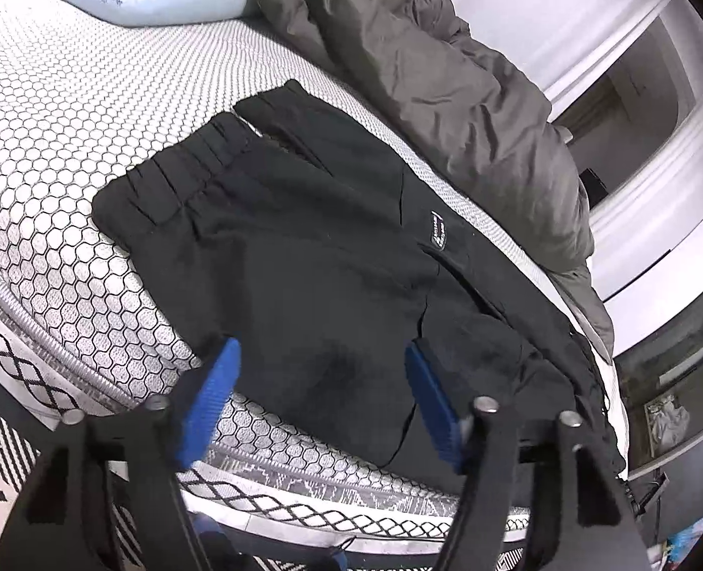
Between the spot at pixel [506, 115] and the spot at pixel [303, 94], the nearer to the camera turns out to be the spot at pixel [303, 94].
Checking the spot at pixel [127, 303] against the spot at pixel [547, 333], the one with less depth is the spot at pixel [127, 303].
The depth at the spot at pixel [279, 427] is 5.6 inches.
